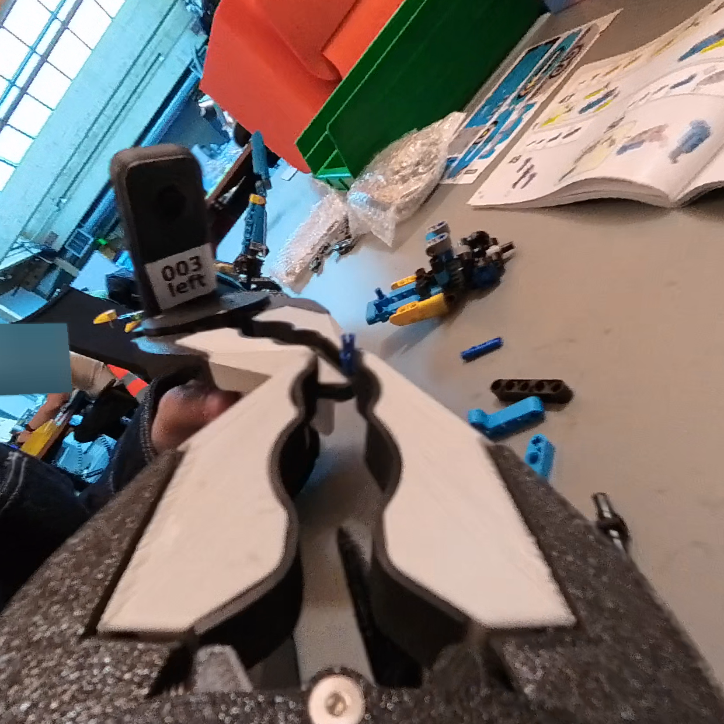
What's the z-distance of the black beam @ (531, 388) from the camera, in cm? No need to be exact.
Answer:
21 cm
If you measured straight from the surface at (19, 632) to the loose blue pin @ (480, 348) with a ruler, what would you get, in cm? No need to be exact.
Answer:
24 cm
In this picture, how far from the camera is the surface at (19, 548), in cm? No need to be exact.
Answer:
29 cm
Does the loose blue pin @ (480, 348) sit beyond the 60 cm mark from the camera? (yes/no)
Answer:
No
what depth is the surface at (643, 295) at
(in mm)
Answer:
211 mm
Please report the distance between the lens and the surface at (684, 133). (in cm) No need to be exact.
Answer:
23 cm
